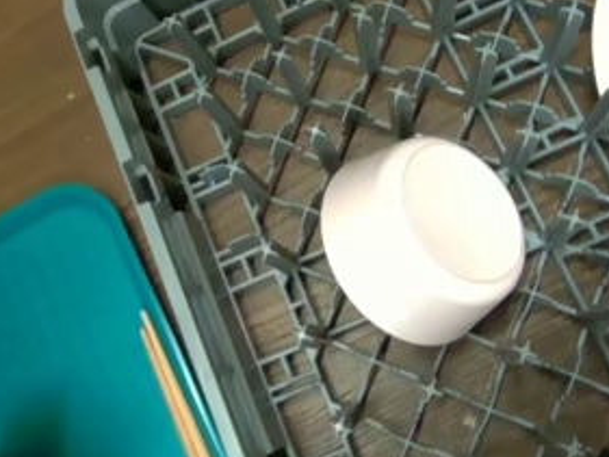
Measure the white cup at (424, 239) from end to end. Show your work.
True span ≈ 10.6 cm
Edge pixels: (355, 161), (487, 310)
Span in pixels = sqrt((487 - 355)^2 + (310 - 161)^2) = 199 px
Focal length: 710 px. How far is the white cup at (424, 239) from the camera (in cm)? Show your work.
Distance = focal length * true span / span in pixels = 710 * 10.6 / 199 = 37.8 cm
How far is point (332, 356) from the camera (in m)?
0.470
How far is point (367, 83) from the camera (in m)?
0.486
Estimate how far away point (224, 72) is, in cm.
51.1
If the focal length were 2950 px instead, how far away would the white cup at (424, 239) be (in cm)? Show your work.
Distance = focal length * true span / span in pixels = 2950 * 10.6 / 199 = 157.1 cm
